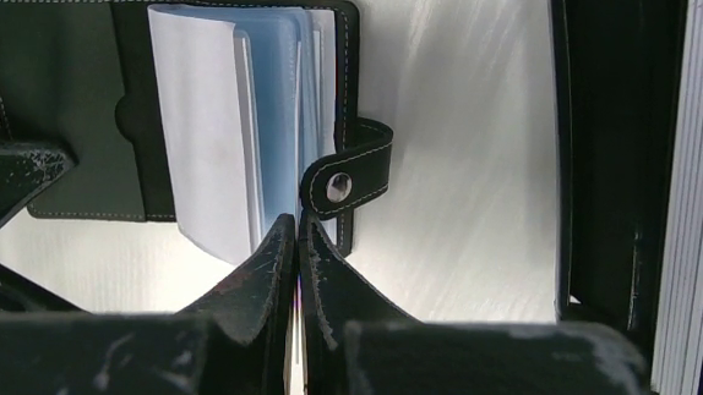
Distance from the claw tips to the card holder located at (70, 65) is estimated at 12.1 cm.
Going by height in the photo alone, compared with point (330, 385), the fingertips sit higher.
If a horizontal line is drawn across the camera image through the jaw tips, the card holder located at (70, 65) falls above it.
